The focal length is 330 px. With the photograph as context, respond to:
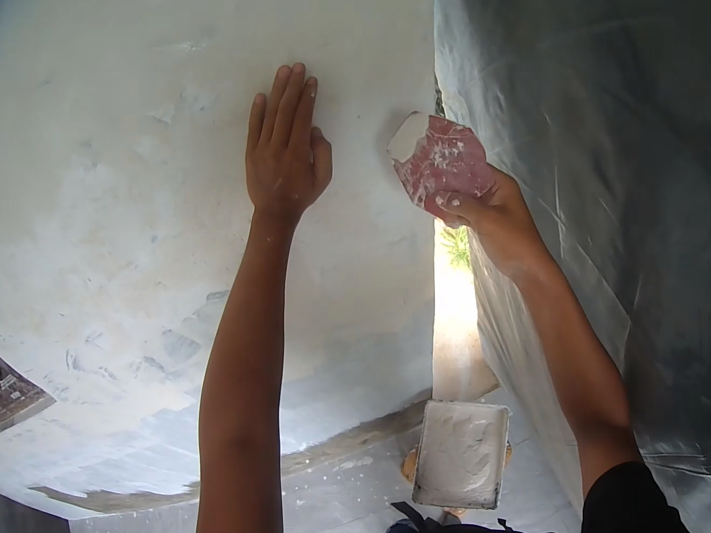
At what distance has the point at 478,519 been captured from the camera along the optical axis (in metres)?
1.014

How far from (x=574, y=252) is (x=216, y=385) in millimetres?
401

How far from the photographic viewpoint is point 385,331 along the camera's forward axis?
65.9 centimetres

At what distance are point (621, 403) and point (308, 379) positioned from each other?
0.619m

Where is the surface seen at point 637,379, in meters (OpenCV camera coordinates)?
(0.304, 0.121, 0.248)

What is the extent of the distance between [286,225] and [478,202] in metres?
0.198

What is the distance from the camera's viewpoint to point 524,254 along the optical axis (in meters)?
0.263

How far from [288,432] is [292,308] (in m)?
0.597

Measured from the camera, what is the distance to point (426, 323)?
27.44 inches

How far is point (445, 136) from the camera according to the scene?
0.279 m

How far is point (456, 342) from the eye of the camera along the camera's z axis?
167.2 cm

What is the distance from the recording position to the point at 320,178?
1.109 ft

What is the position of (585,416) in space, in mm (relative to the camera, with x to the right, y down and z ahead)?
(246, 164, 269)

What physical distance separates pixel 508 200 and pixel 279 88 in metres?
0.242

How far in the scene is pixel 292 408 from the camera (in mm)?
797

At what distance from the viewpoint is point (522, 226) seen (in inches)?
10.23

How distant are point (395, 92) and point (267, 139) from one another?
0.146 meters

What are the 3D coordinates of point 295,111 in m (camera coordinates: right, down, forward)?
(-0.062, -0.148, 0.291)
